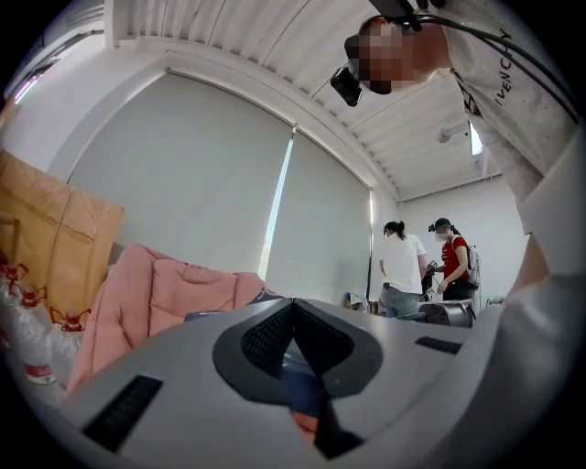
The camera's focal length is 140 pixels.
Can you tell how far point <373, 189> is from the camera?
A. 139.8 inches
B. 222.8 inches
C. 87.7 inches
C.
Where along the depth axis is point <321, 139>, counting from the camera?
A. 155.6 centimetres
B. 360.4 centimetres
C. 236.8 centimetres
A.
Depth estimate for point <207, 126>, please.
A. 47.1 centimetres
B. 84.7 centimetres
B.
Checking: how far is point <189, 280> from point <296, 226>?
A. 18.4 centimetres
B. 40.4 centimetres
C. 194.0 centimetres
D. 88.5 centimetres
D.
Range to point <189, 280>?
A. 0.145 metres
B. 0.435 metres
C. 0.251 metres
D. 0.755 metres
B.
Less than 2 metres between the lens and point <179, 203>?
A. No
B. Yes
B.
